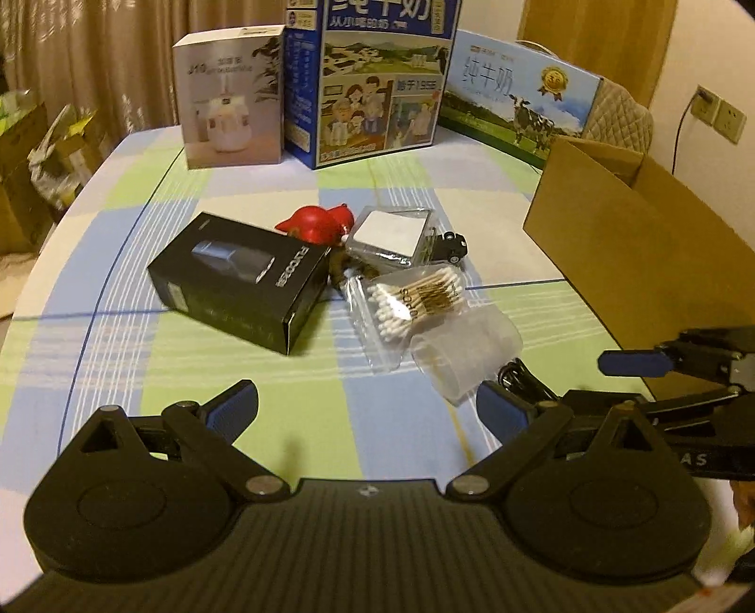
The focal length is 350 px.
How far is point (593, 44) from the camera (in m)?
0.51
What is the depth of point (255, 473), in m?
0.06
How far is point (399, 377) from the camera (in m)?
0.25
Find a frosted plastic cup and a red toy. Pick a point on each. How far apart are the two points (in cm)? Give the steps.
Frosted plastic cup: at (444, 356), depth ≈ 23.7 cm
Red toy: at (313, 224), depth ≈ 29.2 cm
Gap in the image plane ≈ 14.3 cm
Depth gap = 29.2 − 23.7 = 5.5 cm
Total distance = √(gap in the image plane² + depth gap²) = √(14.3² + 5.5²) = 15.3 cm
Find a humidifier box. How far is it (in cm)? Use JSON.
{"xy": [229, 77], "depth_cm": 33.1}
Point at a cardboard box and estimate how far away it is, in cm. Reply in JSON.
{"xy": [250, 282], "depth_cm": 23.4}
